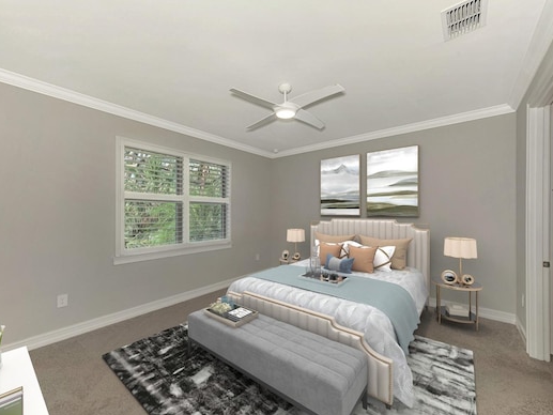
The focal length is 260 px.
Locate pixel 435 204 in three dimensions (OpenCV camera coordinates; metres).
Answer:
(2.22, -0.04, 3.58)

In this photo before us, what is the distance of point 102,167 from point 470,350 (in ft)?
14.4

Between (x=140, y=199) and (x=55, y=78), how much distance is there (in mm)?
1505

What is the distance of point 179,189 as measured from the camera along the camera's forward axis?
12.9ft

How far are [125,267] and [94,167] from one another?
127 cm

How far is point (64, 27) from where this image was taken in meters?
1.82

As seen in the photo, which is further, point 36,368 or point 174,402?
point 36,368

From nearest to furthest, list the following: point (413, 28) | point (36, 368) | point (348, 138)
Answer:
point (413, 28) < point (36, 368) < point (348, 138)

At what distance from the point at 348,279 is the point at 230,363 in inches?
55.4

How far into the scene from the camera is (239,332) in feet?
6.68

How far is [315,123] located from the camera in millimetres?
2715

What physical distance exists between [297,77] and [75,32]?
175 centimetres

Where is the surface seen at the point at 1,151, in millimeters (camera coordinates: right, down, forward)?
(-2559, -522, 2414)

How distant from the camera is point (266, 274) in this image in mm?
2985

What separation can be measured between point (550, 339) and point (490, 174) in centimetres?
185

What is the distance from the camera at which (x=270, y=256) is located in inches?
213

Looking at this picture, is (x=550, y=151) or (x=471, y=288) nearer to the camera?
(x=550, y=151)

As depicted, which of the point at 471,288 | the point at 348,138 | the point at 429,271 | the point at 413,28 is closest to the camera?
the point at 413,28

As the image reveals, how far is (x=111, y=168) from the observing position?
3.14 m

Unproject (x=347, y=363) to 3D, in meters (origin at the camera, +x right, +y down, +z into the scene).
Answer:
(0.45, 0.99, 1.63)

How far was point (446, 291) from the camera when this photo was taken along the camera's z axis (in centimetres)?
352

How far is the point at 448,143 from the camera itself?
3.48m

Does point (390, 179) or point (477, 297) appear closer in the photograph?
point (477, 297)
